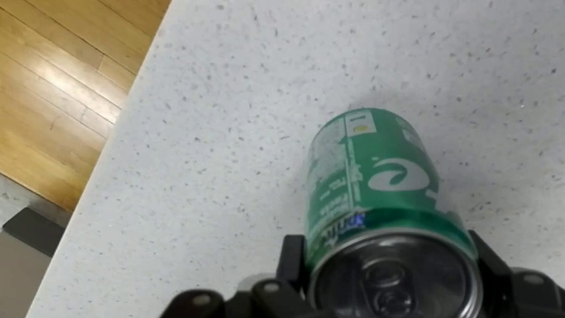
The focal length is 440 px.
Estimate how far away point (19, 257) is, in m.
1.374
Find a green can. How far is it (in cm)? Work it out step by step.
Pixel: (391, 254)
Edges: (306, 235), (463, 227)
Span in the image = sqrt((463 - 306)^2 + (235 - 227)^2) = 157 px
True span: about 5.2 cm
Depth = focal length * true span / span in the image = 440 * 5.2 / 157 = 14.6 cm
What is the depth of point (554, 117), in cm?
23.2
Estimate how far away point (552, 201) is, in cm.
25.8
